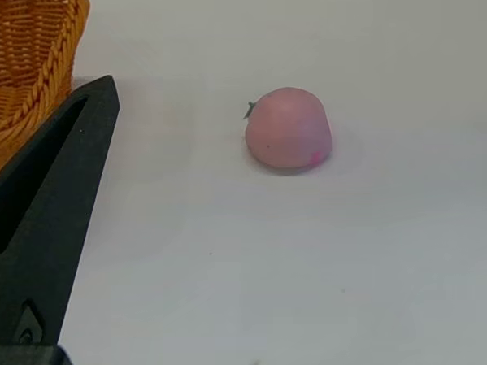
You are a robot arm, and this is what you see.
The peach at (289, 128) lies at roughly 0.34 m from the camera.
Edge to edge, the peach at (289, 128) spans 0.06 m.
